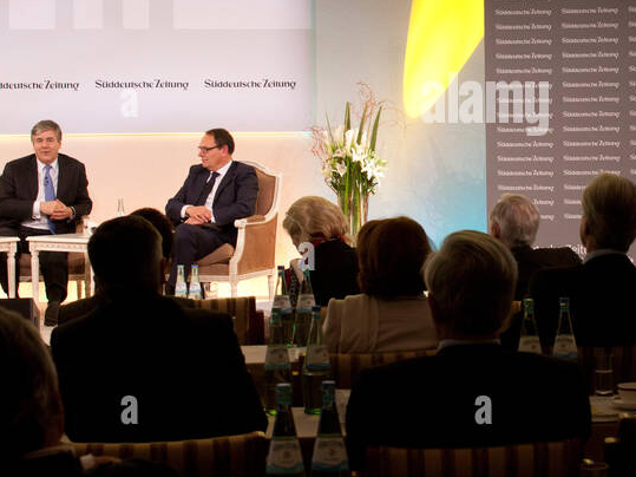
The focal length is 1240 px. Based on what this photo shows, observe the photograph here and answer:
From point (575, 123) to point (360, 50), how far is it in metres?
1.84

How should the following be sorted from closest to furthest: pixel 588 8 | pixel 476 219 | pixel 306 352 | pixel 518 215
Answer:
pixel 306 352 < pixel 518 215 < pixel 588 8 < pixel 476 219

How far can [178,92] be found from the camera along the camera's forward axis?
28.4 ft

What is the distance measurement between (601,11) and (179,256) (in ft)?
9.81

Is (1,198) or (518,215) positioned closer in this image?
(518,215)

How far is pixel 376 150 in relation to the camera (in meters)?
8.64

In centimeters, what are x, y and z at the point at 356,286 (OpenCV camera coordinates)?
(15, 18, 468)

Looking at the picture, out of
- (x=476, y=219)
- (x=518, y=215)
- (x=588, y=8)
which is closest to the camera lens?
(x=518, y=215)

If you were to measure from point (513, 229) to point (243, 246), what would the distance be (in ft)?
11.3

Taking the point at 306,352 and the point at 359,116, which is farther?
the point at 359,116

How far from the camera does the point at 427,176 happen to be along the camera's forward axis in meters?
8.68

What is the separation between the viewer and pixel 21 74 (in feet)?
28.2

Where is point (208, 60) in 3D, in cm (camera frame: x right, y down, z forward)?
(-75, -122, 863)

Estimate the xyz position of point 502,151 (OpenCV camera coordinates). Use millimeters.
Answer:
(1126, -530, 7547)

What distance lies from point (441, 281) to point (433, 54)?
6252 mm

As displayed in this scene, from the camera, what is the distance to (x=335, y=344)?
3529 millimetres

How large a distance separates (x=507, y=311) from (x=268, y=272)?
5.61 metres

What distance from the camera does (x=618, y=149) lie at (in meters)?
7.42

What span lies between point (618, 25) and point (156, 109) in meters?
3.22

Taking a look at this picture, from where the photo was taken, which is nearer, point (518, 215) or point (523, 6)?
point (518, 215)

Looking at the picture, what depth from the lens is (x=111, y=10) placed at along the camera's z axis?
8.56m

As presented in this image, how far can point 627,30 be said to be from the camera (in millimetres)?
7355

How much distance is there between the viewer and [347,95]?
28.4ft
